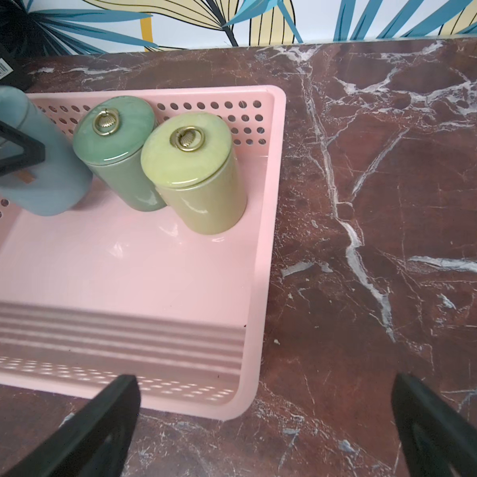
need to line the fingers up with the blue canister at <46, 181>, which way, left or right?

Looks like left.

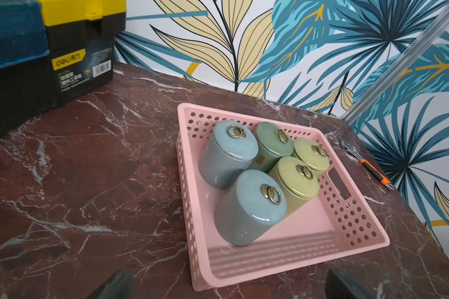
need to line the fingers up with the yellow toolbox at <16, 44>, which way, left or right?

Looks like left.

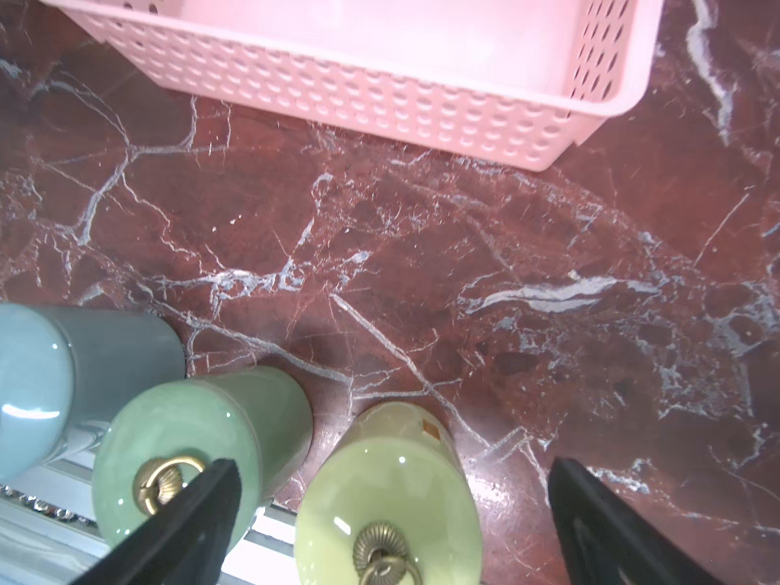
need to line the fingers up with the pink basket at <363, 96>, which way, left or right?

Looks like left.

